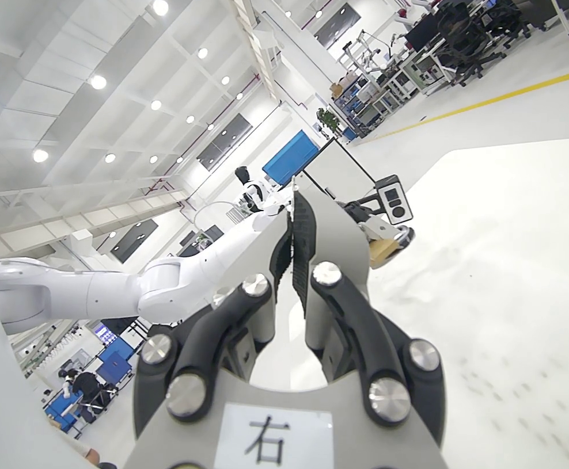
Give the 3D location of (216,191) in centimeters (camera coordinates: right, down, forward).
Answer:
(-149.6, -99.9, 626.7)

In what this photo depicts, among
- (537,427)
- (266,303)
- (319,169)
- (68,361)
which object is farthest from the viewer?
(68,361)

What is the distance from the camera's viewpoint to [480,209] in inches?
16.77

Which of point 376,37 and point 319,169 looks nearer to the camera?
point 319,169

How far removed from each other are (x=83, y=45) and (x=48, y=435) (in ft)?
12.396

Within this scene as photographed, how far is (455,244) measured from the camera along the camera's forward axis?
41.8 cm

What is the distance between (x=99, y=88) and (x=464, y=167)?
4.311m

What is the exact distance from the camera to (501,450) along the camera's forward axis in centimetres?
20.7

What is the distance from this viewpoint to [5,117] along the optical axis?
2.621 meters

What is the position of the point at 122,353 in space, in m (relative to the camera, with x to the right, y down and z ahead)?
(-2.981, 2.220, 5.105)

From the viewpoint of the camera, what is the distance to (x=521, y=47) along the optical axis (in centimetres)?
298.2

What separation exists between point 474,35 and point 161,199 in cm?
641.5

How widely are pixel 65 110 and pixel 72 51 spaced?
2.787 ft

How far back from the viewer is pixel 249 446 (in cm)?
5.5

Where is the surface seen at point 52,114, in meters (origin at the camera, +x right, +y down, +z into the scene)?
(-2.849, -1.458, 3.052)

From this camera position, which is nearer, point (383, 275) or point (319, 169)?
point (383, 275)

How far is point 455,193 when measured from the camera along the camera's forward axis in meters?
0.516

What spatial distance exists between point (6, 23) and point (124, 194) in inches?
161.99

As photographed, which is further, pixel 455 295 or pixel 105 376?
pixel 105 376

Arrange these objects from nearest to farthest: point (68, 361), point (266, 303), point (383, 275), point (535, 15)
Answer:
point (266, 303) → point (383, 275) → point (535, 15) → point (68, 361)

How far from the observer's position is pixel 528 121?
1.807 m

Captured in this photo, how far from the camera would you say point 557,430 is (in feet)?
0.610

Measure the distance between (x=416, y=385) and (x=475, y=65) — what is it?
4821 mm
